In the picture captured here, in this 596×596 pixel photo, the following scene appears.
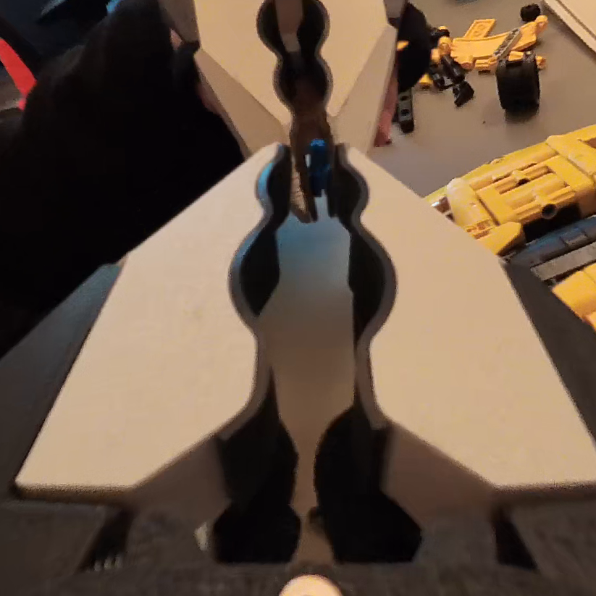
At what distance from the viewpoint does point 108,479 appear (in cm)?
6.9

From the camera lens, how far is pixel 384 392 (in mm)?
76

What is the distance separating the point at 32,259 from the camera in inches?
13.32

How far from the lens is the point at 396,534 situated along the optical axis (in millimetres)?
222

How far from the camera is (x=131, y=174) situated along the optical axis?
322 millimetres

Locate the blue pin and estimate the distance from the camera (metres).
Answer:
[316, 158], 0.149 metres

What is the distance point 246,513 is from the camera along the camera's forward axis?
248mm

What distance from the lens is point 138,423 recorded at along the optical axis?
7.4cm

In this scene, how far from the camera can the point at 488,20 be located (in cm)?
39.2
